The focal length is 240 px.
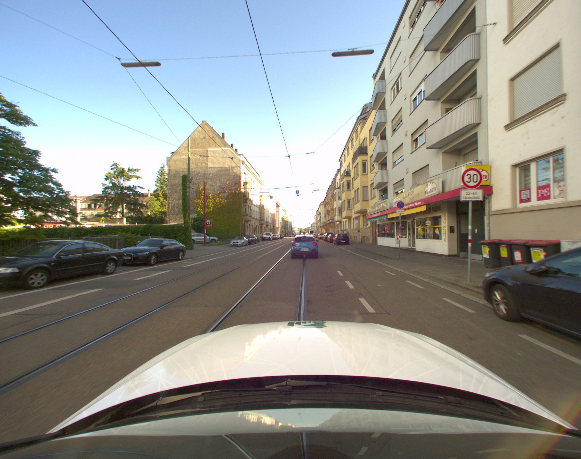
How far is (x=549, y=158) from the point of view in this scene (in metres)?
7.02

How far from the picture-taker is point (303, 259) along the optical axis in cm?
1474

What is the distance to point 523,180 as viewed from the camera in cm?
832

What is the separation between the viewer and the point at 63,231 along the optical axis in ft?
82.5

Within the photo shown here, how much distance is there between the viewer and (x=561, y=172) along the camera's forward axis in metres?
6.55

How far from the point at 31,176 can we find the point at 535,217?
2257cm

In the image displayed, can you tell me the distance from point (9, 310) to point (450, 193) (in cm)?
1445

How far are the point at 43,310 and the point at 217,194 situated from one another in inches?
1703

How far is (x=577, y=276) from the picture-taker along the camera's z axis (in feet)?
9.27

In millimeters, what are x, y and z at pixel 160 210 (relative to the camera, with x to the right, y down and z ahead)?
(-39310, -5695, 74039)

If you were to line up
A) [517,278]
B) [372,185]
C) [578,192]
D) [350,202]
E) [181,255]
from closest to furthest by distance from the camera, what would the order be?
[517,278], [578,192], [181,255], [372,185], [350,202]

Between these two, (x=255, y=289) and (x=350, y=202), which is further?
(x=350, y=202)

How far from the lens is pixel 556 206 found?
259 inches

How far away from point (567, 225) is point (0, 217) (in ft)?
70.2

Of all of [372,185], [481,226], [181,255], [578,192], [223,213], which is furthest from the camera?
[223,213]

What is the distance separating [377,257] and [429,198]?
16.1ft

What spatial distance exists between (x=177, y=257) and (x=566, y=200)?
59.7ft

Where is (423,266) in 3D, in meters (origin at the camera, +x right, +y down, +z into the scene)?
(5.93, 1.62, 10.16)

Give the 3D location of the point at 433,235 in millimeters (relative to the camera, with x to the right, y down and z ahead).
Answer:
(8857, 389, 14074)

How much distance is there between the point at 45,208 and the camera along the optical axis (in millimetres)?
12456

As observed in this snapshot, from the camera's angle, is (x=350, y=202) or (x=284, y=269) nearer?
(x=284, y=269)

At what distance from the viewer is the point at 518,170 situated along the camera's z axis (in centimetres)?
818
